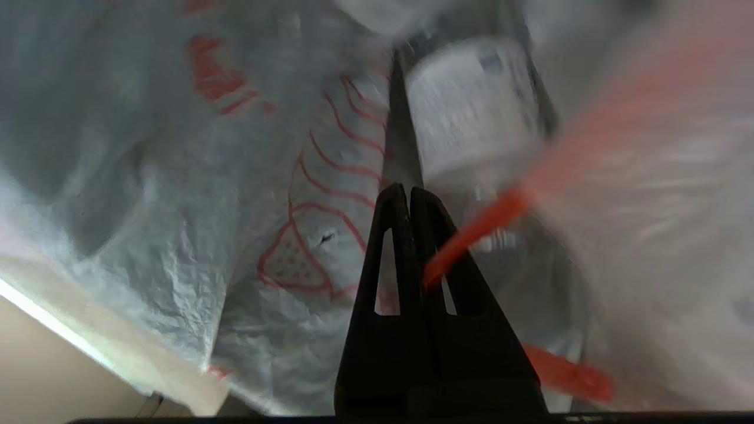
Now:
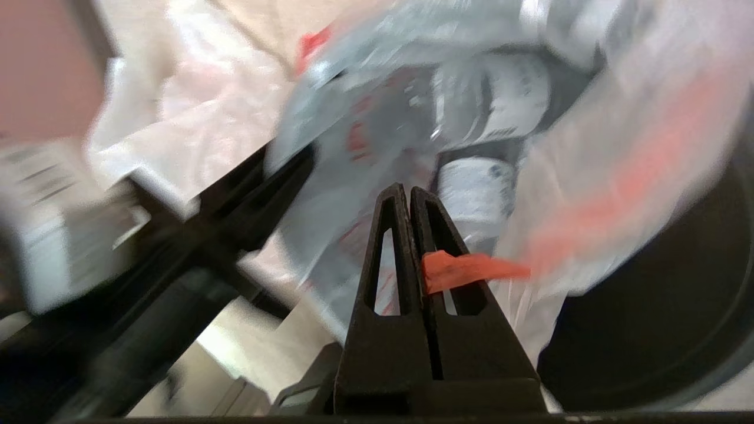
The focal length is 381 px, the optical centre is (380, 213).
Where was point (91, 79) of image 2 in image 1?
out of view
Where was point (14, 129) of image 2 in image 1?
out of view
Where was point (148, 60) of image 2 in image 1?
out of view
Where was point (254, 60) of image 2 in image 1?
out of view
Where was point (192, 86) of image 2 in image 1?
out of view
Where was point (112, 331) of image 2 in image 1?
out of view
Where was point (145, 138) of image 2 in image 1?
out of view
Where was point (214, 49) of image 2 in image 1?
out of view
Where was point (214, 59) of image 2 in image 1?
out of view
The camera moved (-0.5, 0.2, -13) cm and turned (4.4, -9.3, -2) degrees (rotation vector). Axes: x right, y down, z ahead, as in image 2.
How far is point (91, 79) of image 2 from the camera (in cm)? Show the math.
In image 1: out of view, so can't triangulate
Depth by eye ~ 56.5 cm
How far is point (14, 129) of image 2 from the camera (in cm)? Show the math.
In image 1: out of view, so can't triangulate
Depth by eye ~ 48.8 cm
